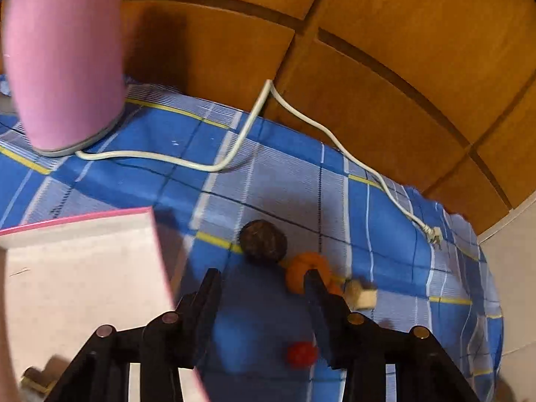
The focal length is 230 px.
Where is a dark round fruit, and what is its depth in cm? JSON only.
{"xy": [263, 241], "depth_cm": 19.7}
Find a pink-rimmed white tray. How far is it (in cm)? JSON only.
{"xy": [78, 278], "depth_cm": 13.5}
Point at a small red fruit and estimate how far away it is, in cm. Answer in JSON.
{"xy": [301, 355], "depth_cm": 15.7}
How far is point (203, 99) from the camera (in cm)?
32.3
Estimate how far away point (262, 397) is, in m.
0.142
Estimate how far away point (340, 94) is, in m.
0.297
